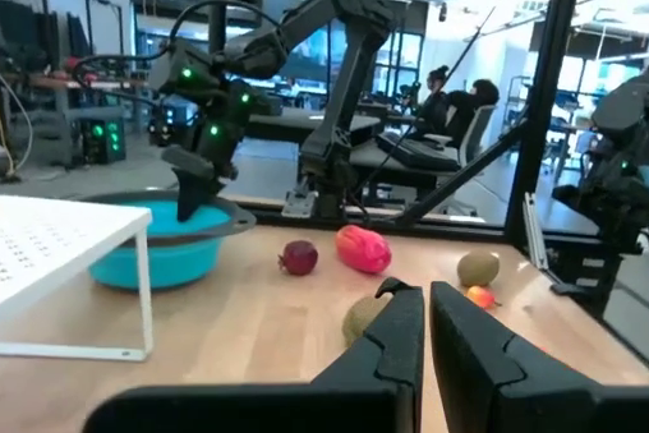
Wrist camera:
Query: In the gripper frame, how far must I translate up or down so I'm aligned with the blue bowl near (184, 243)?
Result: 114 mm down
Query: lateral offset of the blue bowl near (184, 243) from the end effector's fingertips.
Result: 225 mm to the left
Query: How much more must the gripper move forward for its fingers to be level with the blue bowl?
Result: approx. 308 mm
